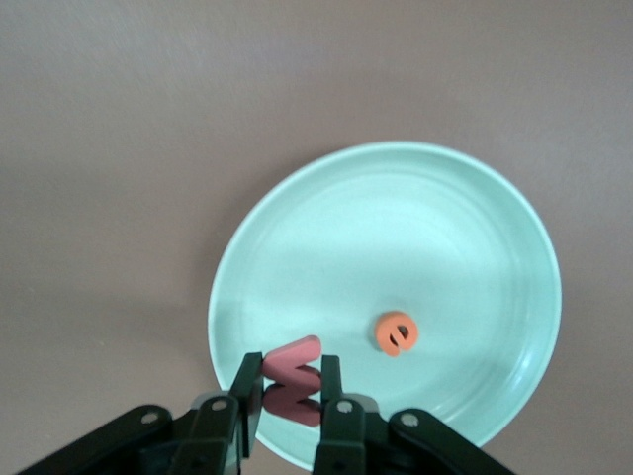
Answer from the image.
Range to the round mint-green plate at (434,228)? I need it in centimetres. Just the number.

22.2

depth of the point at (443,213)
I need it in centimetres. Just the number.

22.0

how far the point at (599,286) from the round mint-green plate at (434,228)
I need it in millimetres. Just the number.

124

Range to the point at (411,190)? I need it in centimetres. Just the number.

21.5

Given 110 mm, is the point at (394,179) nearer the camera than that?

No.

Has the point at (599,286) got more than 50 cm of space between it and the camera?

No.

